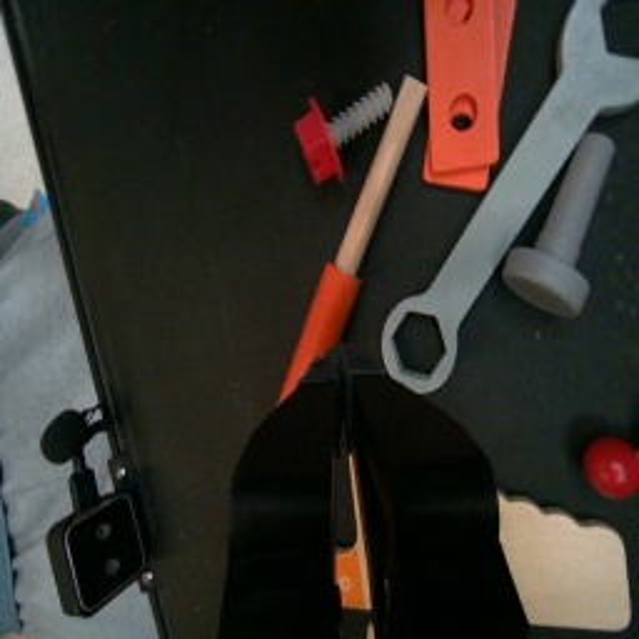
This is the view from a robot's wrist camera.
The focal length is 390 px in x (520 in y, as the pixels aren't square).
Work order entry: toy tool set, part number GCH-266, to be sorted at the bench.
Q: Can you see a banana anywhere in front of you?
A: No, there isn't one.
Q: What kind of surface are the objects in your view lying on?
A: They are lying on a flat, dark surface.
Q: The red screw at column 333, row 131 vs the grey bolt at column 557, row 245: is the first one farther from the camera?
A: yes
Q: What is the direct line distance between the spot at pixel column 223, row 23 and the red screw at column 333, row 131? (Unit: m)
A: 0.102 metres
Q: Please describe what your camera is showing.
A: A black gripper is above a dark surface with toy tools on it, including a grey wrench, an orange-handled screwdriver, a red-headed screw and a grey bolt, with a small black device at the left edge.
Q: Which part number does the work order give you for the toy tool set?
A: GCH-266
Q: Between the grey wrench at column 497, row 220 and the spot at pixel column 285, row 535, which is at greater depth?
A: the grey wrench at column 497, row 220
